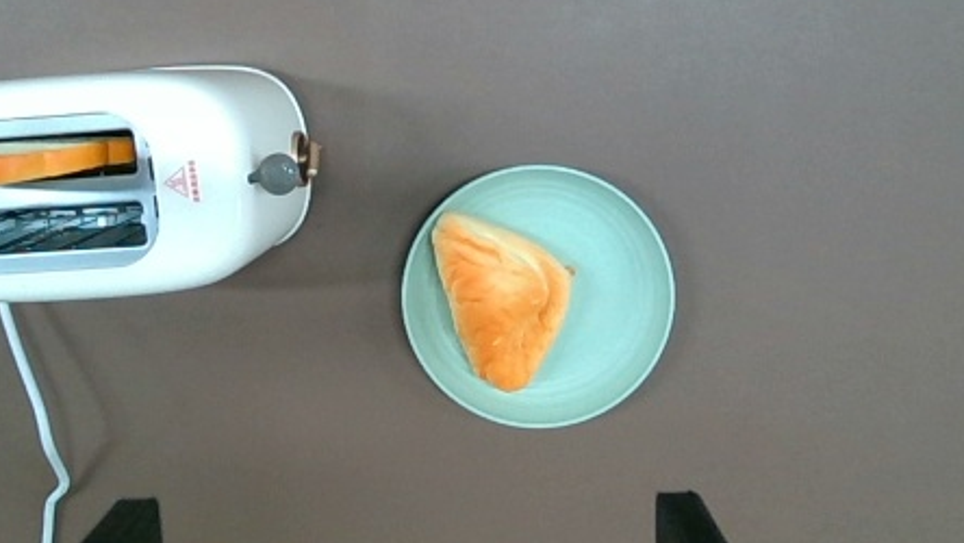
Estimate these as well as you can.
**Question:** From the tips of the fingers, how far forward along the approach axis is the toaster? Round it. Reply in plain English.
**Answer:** Close to 13 in.

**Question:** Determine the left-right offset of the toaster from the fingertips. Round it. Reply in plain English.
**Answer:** Best guess: 6 in left.

